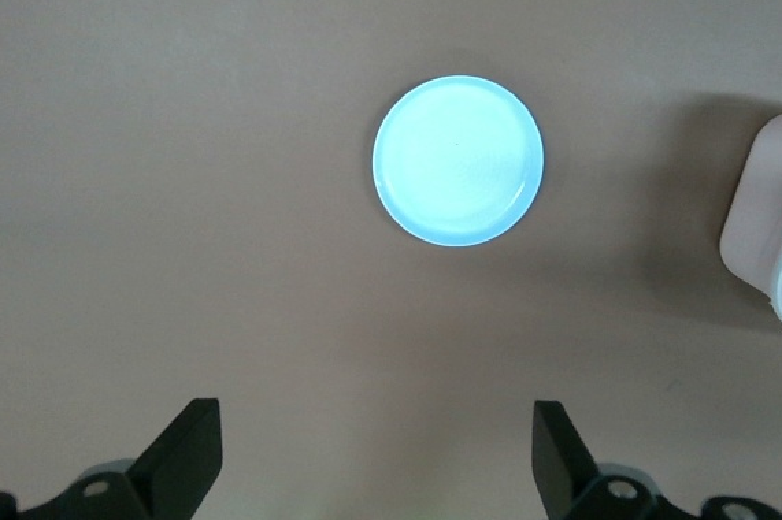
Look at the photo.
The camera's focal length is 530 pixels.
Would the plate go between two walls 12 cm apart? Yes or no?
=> No
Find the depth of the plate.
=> 58.8 cm
